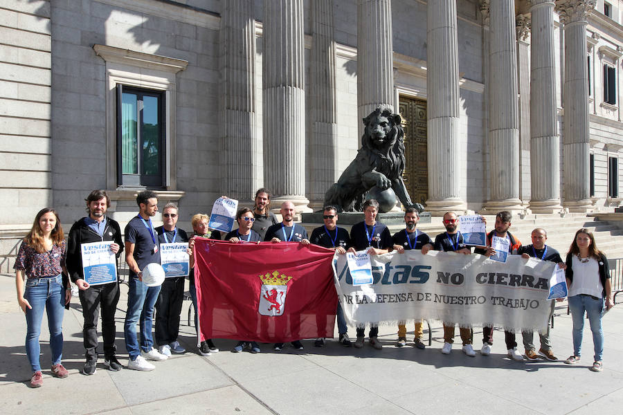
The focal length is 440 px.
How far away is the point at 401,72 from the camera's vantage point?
2142 centimetres

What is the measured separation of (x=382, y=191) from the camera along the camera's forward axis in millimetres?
9234

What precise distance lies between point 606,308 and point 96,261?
608 centimetres

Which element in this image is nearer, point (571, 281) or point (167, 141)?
point (571, 281)

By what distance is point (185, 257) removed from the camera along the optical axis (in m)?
5.63

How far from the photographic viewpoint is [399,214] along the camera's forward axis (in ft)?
32.1

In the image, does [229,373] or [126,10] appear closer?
[229,373]

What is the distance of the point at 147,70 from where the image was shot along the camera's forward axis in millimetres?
14555

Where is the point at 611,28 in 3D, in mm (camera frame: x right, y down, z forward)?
(22295, -13295, 32344)

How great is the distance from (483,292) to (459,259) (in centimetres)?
54

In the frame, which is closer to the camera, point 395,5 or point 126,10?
point 126,10

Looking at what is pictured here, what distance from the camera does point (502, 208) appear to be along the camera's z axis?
20.3 metres

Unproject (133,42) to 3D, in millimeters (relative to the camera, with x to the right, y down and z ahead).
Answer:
(-5838, -5428, 14312)

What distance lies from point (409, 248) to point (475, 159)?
68.2ft

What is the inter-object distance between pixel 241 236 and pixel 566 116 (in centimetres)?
2619

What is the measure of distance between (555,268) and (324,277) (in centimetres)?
299

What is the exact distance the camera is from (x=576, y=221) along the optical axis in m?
21.0

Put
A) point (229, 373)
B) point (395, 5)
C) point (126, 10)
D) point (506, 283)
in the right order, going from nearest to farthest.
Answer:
point (229, 373), point (506, 283), point (126, 10), point (395, 5)

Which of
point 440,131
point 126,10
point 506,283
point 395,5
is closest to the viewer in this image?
point 506,283

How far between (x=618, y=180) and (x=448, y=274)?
115ft

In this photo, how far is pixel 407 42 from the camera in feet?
71.7

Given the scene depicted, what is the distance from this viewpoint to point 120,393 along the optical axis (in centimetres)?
434

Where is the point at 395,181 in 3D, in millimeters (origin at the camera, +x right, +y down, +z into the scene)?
(1816, -560, 9398)
